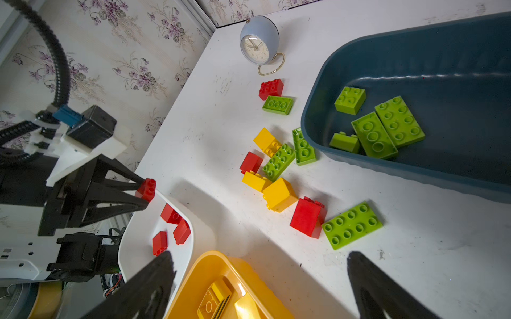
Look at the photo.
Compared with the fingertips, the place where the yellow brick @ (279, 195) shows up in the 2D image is higher.
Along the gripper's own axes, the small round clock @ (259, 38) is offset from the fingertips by 7 mm right, 129 mm up and 374 mm forward.
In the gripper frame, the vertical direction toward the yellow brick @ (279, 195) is down.
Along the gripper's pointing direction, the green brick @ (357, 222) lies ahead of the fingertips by 100 mm.
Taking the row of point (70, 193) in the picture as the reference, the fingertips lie below it.
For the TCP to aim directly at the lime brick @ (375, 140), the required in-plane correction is 156 mm right and 1 mm up.
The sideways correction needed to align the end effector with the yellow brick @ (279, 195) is 33 mm right.
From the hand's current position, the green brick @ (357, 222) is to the right.
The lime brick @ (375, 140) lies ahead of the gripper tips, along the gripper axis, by 159 mm.
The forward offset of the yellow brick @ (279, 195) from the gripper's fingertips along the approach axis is 154 mm.
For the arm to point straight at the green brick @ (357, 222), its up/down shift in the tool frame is 77 mm down.
